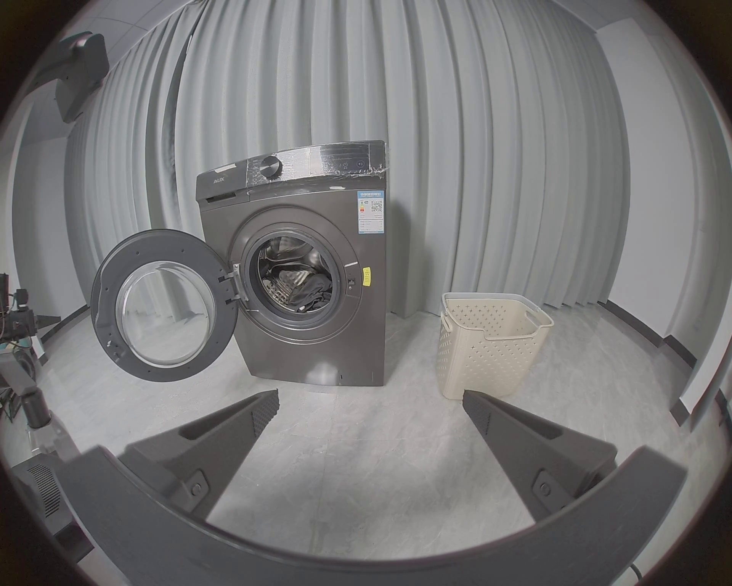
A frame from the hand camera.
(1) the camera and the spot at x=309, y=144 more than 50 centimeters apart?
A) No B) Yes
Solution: B
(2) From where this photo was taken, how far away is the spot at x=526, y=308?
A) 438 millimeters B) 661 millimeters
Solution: B
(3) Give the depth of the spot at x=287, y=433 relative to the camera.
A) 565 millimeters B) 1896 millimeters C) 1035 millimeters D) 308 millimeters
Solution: A
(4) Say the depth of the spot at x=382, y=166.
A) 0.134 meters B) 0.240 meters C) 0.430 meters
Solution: C
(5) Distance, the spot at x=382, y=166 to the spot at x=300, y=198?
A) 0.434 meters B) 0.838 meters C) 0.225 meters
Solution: C
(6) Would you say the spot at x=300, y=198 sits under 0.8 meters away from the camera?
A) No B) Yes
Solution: B
